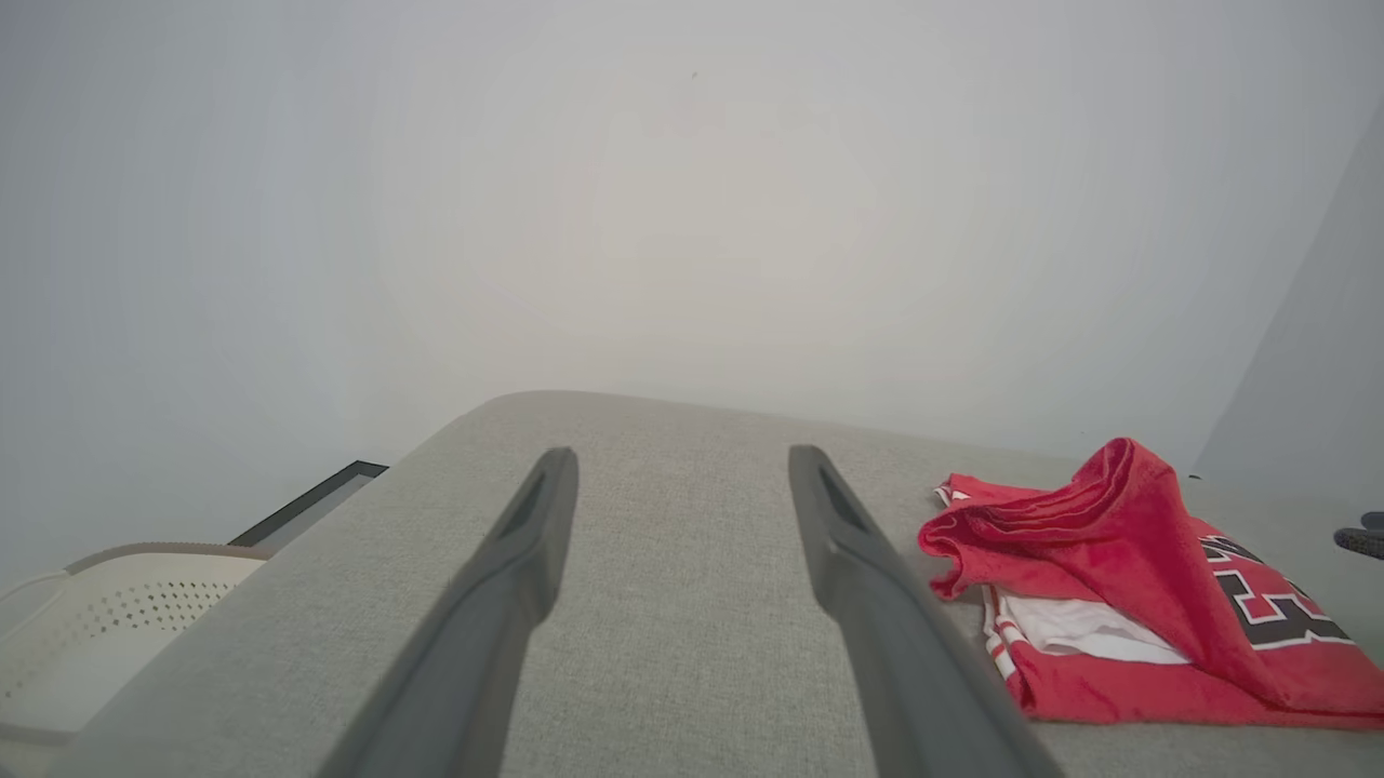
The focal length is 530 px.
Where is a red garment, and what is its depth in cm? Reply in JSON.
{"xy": [1098, 541], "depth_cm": 29.3}
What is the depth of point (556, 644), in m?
0.274
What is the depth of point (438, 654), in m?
0.061
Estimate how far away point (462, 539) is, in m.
0.344
